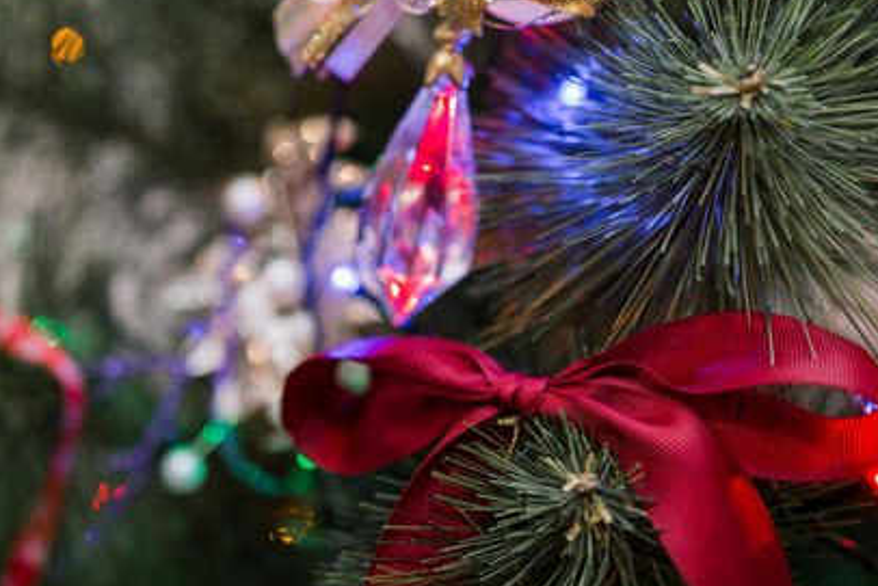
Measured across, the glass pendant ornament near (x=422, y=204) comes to 0.026 meters.
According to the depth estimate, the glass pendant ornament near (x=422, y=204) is 0.427 meters from the camera.
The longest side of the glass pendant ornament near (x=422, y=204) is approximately 0.060 meters.
